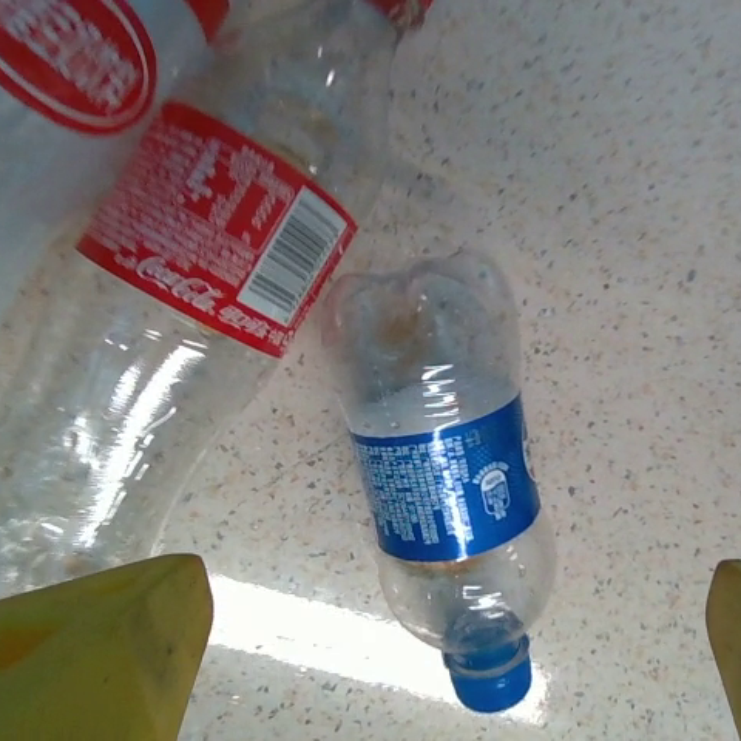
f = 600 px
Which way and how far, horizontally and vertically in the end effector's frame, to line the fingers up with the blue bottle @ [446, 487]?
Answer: Left 0.3 cm / down 3.9 cm
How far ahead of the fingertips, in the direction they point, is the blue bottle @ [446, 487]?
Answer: Approx. 7.5 cm
